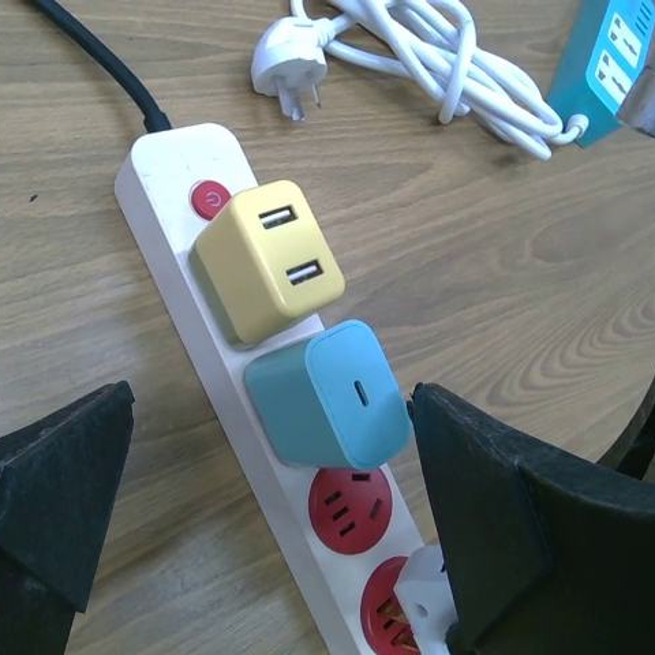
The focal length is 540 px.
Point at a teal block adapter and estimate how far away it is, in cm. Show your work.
Pixel: (324, 392)
Edge pixels: (301, 339), (357, 468)
Span in the image = √((357 - 301)² + (468 - 339)²) = 141 px
Real span ≈ 4.0 cm
Depth = focal length × real span / span in the image = 540 × 4.0 / 141 = 15.3 cm
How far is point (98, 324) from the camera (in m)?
0.200
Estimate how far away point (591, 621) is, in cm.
6.7
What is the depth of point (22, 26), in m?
0.209
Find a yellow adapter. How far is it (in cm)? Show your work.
Pixel: (264, 259)
Edge pixels: (231, 199), (293, 323)
Span in the image = √((293 - 231)² + (323 - 199)²) = 139 px
Real span ≈ 3.9 cm
Depth = focal length × real span / span in the image = 540 × 3.9 / 139 = 15.2 cm
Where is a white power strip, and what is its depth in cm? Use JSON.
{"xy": [167, 164], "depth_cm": 19.4}
